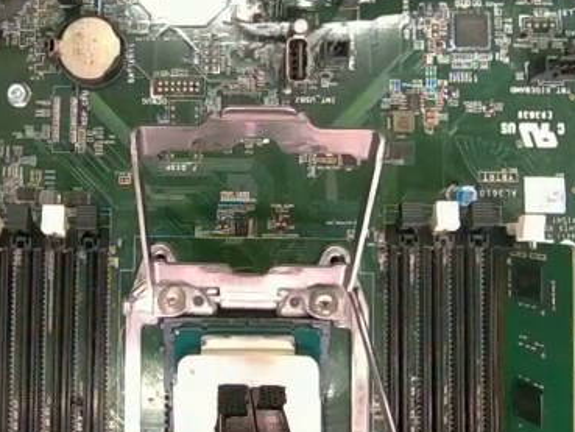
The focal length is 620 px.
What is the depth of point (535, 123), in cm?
19.6
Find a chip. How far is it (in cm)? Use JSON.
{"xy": [243, 367], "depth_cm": 18.1}
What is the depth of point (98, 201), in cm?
19.7
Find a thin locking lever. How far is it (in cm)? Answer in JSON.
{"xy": [382, 396], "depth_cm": 19.0}
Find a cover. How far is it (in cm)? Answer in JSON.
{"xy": [261, 123], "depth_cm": 19.6}
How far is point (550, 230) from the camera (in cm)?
19.4
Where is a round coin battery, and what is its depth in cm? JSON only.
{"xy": [92, 47], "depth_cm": 19.5}
